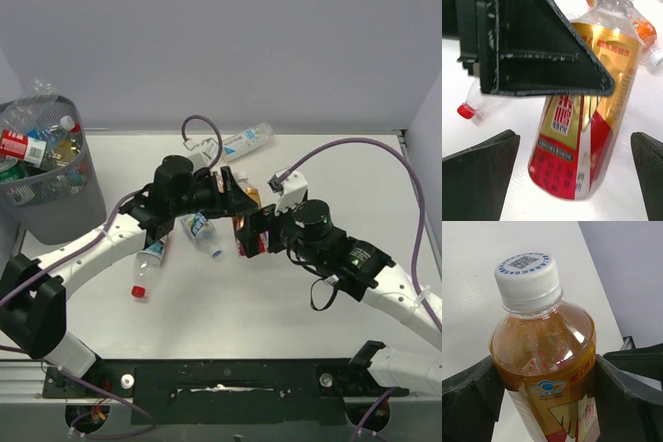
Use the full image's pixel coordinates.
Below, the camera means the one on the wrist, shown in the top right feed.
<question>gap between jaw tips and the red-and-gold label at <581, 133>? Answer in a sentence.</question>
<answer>From the fingertips, the distance to the red-and-gold label at <581, 133> comes to 0.3 in.</answer>
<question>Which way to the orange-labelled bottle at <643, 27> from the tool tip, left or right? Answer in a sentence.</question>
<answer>Relative to the end effector, the orange-labelled bottle at <643, 27> falls on the right.</answer>
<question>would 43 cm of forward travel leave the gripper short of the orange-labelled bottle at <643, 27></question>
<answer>No.</answer>
